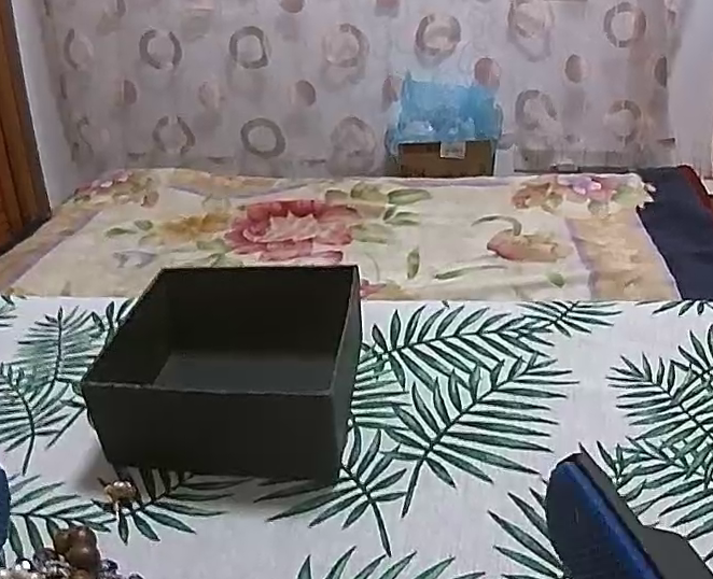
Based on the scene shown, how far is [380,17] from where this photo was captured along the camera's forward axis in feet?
6.758

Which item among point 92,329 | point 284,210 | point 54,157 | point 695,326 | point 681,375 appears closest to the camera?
point 681,375

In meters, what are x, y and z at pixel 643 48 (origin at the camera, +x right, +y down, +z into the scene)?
(0.973, -0.783, 1.962)

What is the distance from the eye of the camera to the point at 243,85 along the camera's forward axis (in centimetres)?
218.4

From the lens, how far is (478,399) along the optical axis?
37.1cm

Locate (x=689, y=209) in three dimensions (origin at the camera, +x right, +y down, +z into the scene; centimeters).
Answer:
(72.0, -16.6, 129.3)

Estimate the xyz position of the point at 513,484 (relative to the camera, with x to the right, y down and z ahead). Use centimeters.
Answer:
(7.8, 9.5, 31.1)

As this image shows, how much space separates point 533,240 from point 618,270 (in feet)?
0.630

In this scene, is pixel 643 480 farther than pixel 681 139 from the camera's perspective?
No

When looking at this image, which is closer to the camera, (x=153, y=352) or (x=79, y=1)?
(x=153, y=352)

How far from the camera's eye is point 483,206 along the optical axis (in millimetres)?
1388

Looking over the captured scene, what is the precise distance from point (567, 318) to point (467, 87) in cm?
182.2

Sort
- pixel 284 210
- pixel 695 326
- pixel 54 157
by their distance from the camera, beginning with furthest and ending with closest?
pixel 54 157, pixel 284 210, pixel 695 326

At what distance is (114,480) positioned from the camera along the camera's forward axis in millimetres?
325

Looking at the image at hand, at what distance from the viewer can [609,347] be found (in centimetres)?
40.6

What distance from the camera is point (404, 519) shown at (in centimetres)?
29.8

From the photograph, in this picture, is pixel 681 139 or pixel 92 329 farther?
pixel 681 139

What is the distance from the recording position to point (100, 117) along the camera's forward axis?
2266 mm

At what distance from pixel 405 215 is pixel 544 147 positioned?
101.7 centimetres

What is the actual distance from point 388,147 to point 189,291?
6.257 feet

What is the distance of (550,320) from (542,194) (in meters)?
1.045

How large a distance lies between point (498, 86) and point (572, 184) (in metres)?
0.790

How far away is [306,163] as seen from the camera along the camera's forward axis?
7.516 ft
